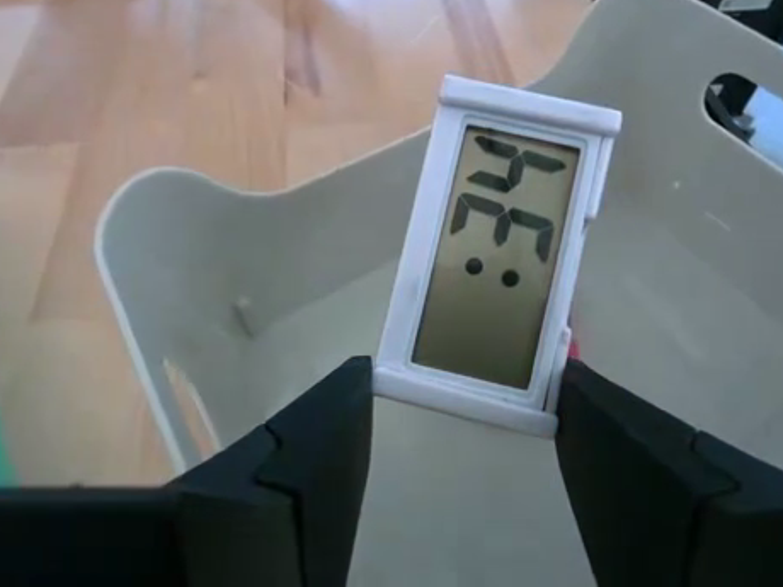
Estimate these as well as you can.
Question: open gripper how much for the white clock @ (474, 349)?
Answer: About 1.3 inches.

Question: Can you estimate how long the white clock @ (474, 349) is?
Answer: About 2.4 inches.

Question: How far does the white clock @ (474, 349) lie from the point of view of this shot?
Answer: About 4.0 inches.

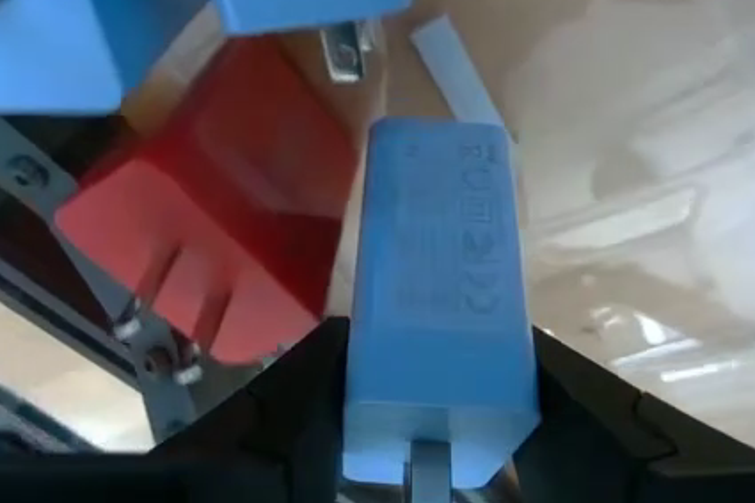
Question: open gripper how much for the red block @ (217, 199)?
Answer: About 1.6 inches.

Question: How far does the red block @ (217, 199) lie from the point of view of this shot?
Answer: About 3.7 inches.

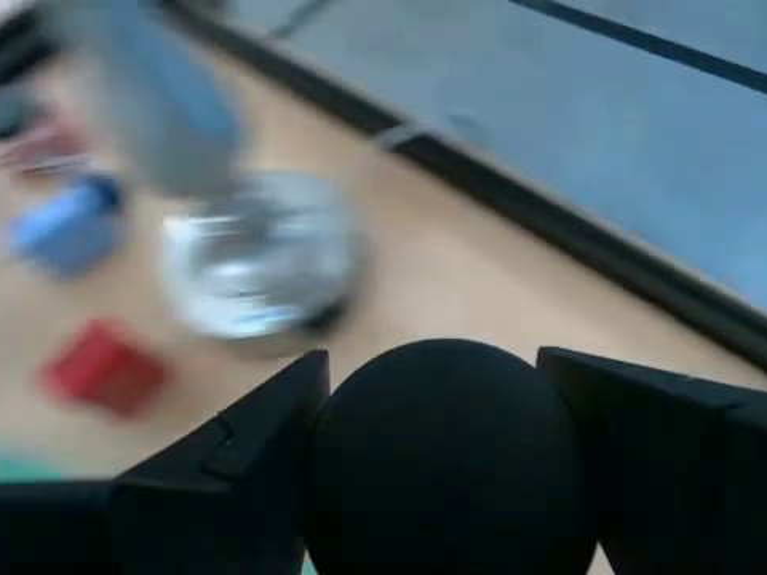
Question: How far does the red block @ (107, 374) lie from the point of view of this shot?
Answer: About 11.2 inches.

